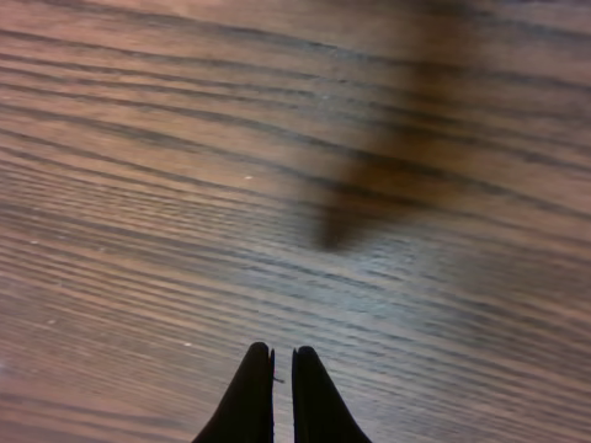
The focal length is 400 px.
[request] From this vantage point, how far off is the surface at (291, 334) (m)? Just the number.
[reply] 0.132
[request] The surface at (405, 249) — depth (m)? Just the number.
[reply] 0.109
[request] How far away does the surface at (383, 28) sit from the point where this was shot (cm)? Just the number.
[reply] 8.7
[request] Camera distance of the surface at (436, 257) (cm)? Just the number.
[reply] 10.8
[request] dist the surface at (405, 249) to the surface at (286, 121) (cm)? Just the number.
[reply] 4.7
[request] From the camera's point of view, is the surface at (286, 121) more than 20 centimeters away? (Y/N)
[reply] N
